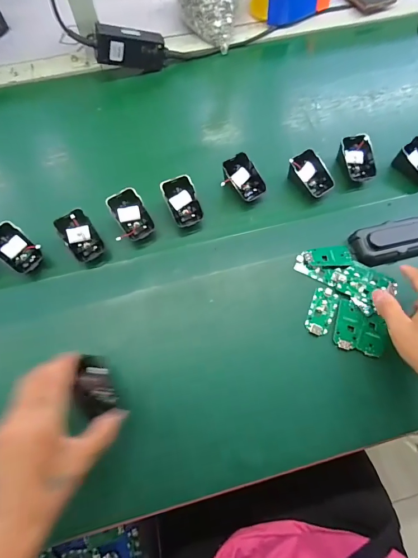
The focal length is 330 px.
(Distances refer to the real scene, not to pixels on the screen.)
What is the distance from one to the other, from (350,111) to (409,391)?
45.9 centimetres

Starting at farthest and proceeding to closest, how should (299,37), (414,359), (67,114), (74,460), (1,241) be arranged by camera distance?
(299,37) > (67,114) > (1,241) > (414,359) > (74,460)

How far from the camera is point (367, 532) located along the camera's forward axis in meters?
0.540

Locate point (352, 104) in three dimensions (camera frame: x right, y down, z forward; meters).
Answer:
(0.251, -0.304, 0.581)

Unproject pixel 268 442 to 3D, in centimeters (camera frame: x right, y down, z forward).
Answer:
(7.2, 19.7, 40.2)

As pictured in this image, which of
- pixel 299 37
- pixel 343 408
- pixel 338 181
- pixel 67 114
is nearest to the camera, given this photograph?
pixel 343 408

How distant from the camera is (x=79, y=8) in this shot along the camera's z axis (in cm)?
52.2

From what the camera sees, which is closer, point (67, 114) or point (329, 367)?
point (329, 367)

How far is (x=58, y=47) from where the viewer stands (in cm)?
63.5

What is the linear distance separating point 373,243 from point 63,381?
40.3 cm

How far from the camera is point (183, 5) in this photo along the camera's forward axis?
60.5cm

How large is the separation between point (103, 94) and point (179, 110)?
0.507 feet

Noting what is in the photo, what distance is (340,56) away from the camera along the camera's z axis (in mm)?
677

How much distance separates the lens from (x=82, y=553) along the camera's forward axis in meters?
0.526

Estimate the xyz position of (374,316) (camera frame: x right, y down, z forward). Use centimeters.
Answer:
(21.0, 4.7, 42.2)

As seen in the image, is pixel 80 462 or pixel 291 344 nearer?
pixel 80 462

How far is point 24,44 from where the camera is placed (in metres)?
0.648

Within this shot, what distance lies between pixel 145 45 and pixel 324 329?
0.547 m

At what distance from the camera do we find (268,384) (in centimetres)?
42.2

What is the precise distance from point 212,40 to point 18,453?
700 millimetres

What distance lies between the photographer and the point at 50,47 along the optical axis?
63.7cm

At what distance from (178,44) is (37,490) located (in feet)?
2.395

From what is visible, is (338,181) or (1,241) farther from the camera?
(338,181)
